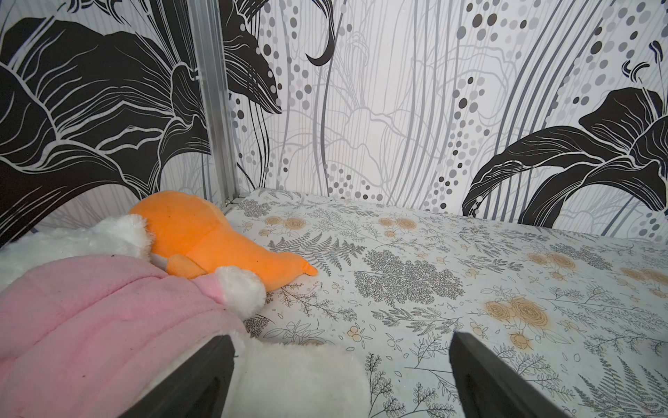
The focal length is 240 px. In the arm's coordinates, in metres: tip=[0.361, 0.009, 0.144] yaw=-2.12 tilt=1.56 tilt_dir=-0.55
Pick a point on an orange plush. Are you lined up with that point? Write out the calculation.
Orange plush: pixel (198, 242)
Where the gripper would land, going straight down: below the image
Gap right in the image ≈ -0.143 m
Gap up in the image ≈ 0.148 m
Image right, in the arm's axes = (cos(yaw), sin(yaw)) = (cos(-2.12), sin(-2.12)) = (-0.522, -0.853)
Image up, in the arm's axes = (-sin(yaw), cos(yaw)) = (0.853, -0.522)
Move = gap right × image right + gap up × image up = -0.143 × (-0.522, -0.853) + 0.148 × (0.853, -0.522) = (0.201, 0.045) m
New position = tip + move = (0.361, 0.009) + (0.201, 0.045) = (0.562, 0.054) m
Distance to move = √(0.201² + 0.045²) = 0.206 m
Lined up (within 0.02 m)? 0.206 ≥ 0.02, so no
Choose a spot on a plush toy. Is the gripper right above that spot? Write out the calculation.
Plush toy: pixel (103, 324)
Where the gripper would land, going straight down: below the image
Gap right in the image ≈ -0.129 m
Gap up in the image ≈ 0.029 m
Image right, in the arm's axes = (cos(yaw), sin(yaw)) = (cos(-2.12), sin(-2.12)) = (-0.522, -0.853)
Image up, in the arm's axes = (-sin(yaw), cos(yaw)) = (0.853, -0.522)
Move = gap right × image right + gap up × image up = -0.129 × (-0.522, -0.853) + 0.029 × (0.853, -0.522) = (0.092, 0.095) m
New position = tip + move = (0.361, 0.009) + (0.092, 0.095) = (0.453, 0.104) m
Distance to move = √(0.092² + 0.095²) = 0.132 m
Lined up (within 0.02 m)? 0.132 ≥ 0.02, so no
